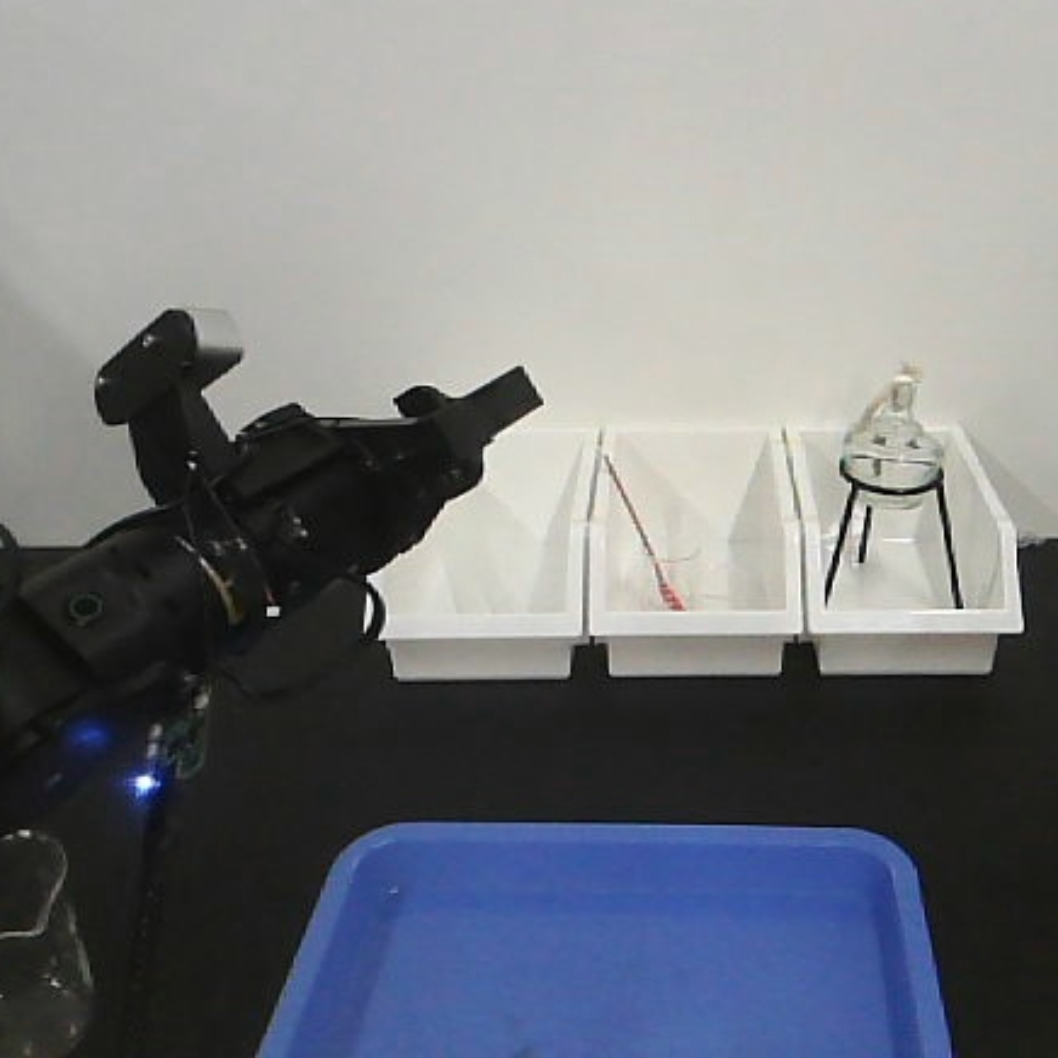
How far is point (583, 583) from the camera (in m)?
0.857
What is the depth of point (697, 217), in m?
0.963
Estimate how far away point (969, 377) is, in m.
1.019
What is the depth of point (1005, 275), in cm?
98.2
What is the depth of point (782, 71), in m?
0.919
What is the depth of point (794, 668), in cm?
88.9
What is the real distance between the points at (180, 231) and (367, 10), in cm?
23.8
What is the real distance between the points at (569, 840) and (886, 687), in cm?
28.8
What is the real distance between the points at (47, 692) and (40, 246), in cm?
75.0
